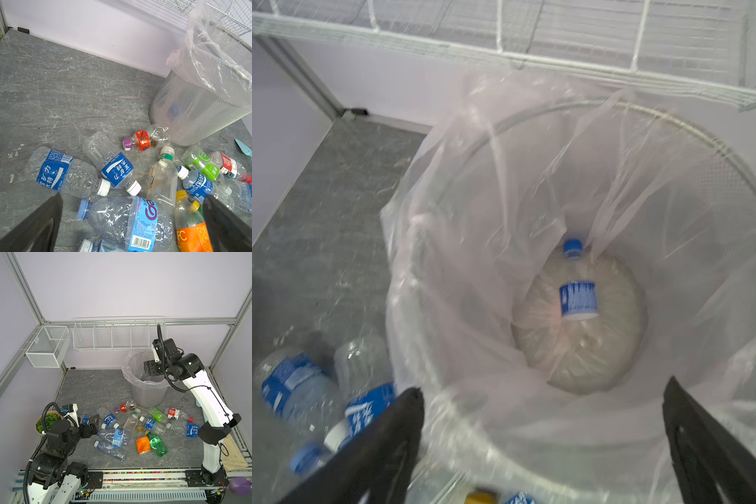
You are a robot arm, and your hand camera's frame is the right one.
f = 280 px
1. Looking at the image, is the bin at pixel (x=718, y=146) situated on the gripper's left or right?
Right
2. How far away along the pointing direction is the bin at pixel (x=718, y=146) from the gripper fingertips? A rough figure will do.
16 cm
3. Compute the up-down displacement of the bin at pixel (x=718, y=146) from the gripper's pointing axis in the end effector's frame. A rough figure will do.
5 cm up
